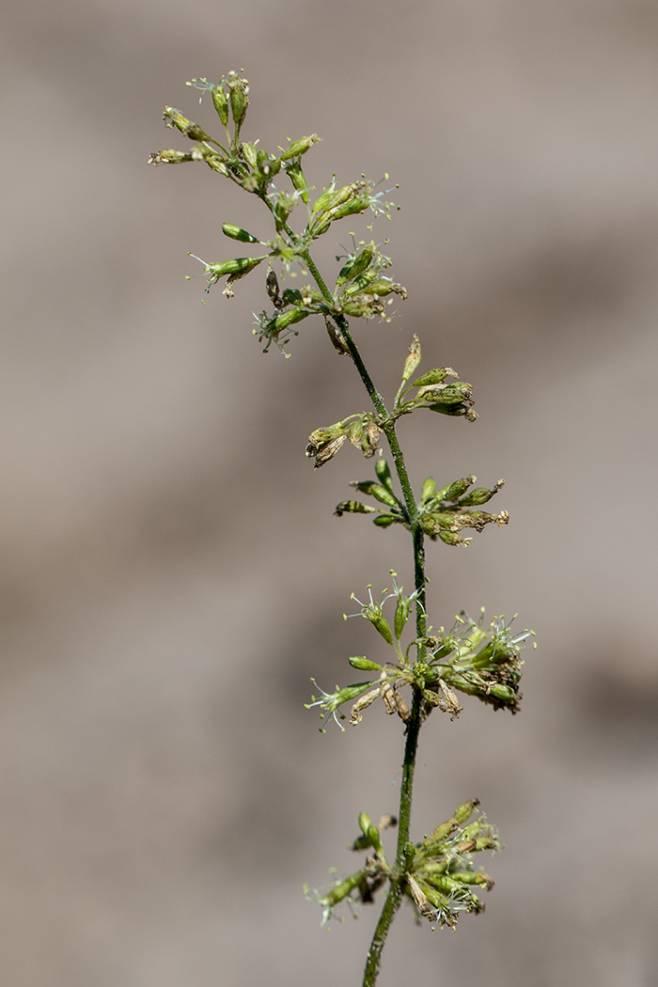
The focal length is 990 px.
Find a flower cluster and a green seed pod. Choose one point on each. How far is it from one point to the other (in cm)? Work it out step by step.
Flower cluster: pixel (435, 667), depth: about 9.2 cm
Green seed pod: pixel (232, 267), depth: about 9.4 cm
Gap across the image: about 4.2 cm
Depth gap = 9.4 - 9.2 = 0.2 cm
Straight-line distance = sqrt(gap across the image^2 + depth gap^2) = sqrt(4.2^2 + 0.2^2) = 4.2 cm
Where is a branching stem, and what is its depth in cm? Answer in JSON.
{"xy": [418, 586], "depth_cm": 8.9}
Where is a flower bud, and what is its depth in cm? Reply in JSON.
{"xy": [238, 100], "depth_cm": 8.8}
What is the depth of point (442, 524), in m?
0.091
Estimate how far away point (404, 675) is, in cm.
9.1
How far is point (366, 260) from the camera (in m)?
0.091
